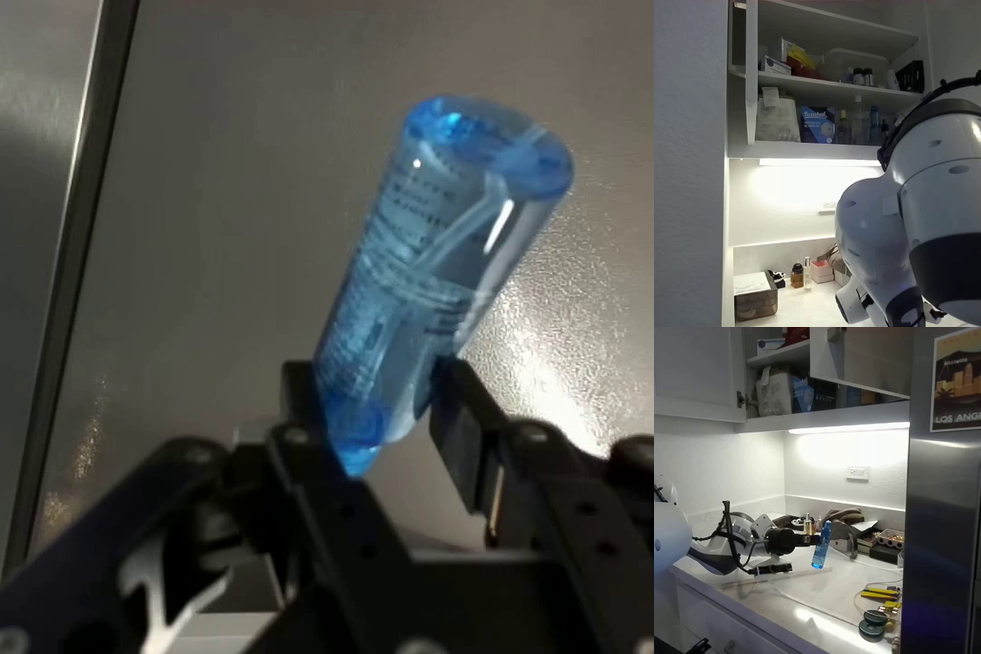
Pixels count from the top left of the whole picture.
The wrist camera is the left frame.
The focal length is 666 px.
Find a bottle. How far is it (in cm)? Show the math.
Location: (428, 264)
Edges: (358, 243), (478, 322)
Size in pixels = sqrt((478 - 358)**2 + (322 - 243)**2) = 144 px
True size ~ 3.1 cm
Depth = focal length * true size / size in pixels = 666 * 3.1 / 144 = 14.3 cm
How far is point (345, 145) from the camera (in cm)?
39.7
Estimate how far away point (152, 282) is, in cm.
45.8
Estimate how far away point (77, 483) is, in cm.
55.3
